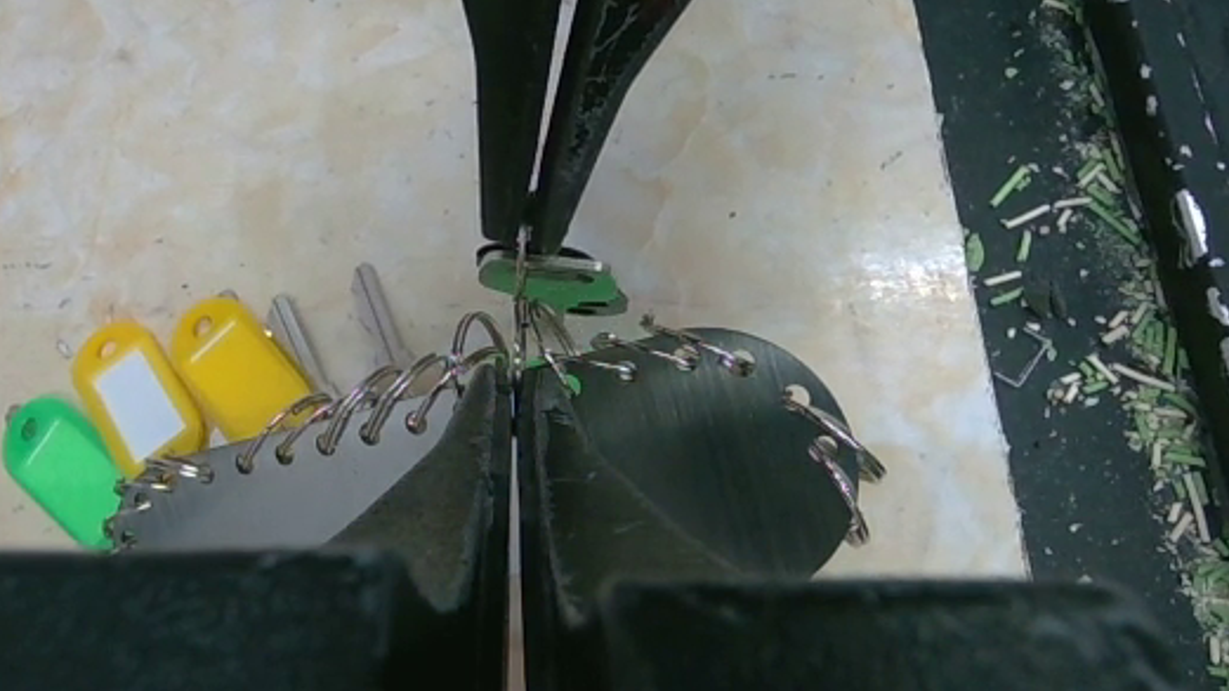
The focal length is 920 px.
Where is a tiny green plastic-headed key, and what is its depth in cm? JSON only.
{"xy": [60, 463], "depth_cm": 22.2}
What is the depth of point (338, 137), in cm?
24.3
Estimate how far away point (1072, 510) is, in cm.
18.8
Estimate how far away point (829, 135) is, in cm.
21.2
